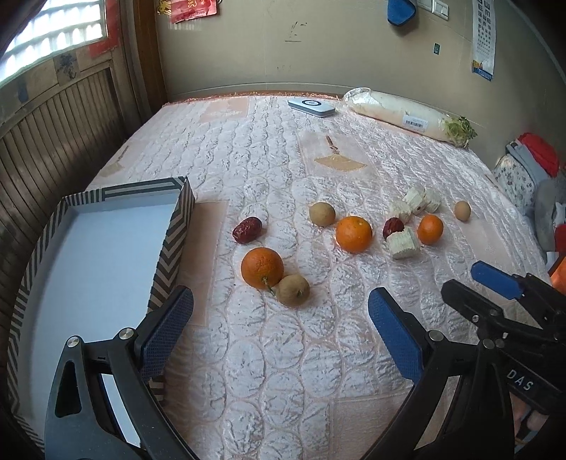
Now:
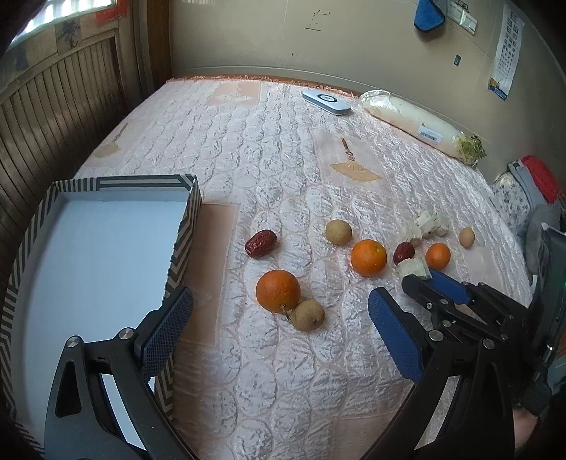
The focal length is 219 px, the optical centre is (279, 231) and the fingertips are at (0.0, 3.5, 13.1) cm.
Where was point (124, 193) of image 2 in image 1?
[126, 201]
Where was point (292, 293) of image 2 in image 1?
[273, 266]
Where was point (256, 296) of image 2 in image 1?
[241, 273]
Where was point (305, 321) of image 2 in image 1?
[287, 292]
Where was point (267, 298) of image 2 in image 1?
[249, 272]
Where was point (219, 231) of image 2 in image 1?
[210, 224]
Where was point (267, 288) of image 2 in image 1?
[248, 262]
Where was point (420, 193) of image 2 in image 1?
[408, 176]
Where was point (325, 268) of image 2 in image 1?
[311, 248]
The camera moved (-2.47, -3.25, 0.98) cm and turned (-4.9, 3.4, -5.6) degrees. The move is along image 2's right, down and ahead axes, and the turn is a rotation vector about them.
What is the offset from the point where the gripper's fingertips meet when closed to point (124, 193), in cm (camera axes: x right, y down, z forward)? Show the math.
Same point in image 1: (126, 201)
Lens distortion: too large to triangulate
Depth by eye ≈ 19.1 cm
Right of the camera ≈ -16.9 cm
Down from the camera ≈ -4.2 cm
Offset = (right, down, depth) − fingertips = (-16.9, -4.2, 19.1) − (0.0, 3.5, 13.1) = (-16.9, -7.7, 6.0) cm
Between the fingers? no
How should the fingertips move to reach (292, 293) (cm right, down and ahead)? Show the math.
Same point in image 1: (273, 266)
Lens distortion: small
Corrected for the turn = (273, 266) rotated by (4.9, -3.4, 5.6) degrees = (258, 246)
Shift in y = 246 − 293 = -47 px
Pixels from centre = 246 − 231 = 15 px
Depth = (focal length × move down − pixels from centre × move ahead) / shift = (219 × (-3.25) − 15 × 0.98) / (-47) = (-711.75 − 14.7) / (-47) = -726.45 / (-47) = 15.5 cm
Right of the camera = (x − centre x) × depth / focal length = (292 − 279) × 15.5 / 219 = 0.9 cm
Down from the camera = (y − centre y) × depth / focal length = (293 − 231) × 15.5 / 219 = 4.4 cm
Offset = (right, down, depth) − fingertips = (0.9, 4.4, 15.5) − (0.0, 3.5, 13.1) = (0.9, 0.9, 2.4) cm
Between the fingers? no
